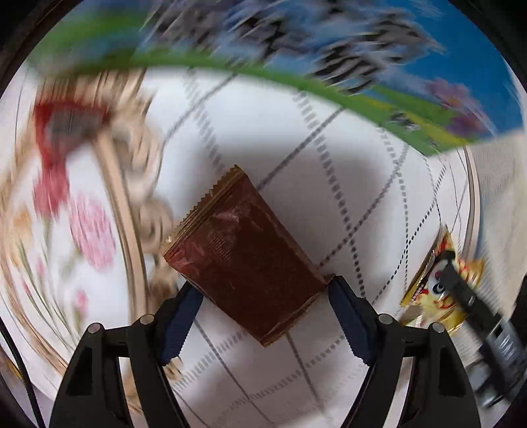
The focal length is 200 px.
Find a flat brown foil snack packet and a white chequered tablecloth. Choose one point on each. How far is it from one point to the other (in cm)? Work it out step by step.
Flat brown foil snack packet: at (244, 253), depth ≈ 8.7 cm
White chequered tablecloth: at (346, 171), depth ≈ 10.0 cm
Difference in the image plane ≈ 6.7 cm
Depth difference = 10.0 − 8.7 = 1.3 cm
Distance = √(difference in the image plane² + depth difference²) = √(6.7² + 1.3²) = 6.8 cm
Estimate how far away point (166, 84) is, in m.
0.077
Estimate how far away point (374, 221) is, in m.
0.106
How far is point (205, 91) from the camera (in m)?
0.082
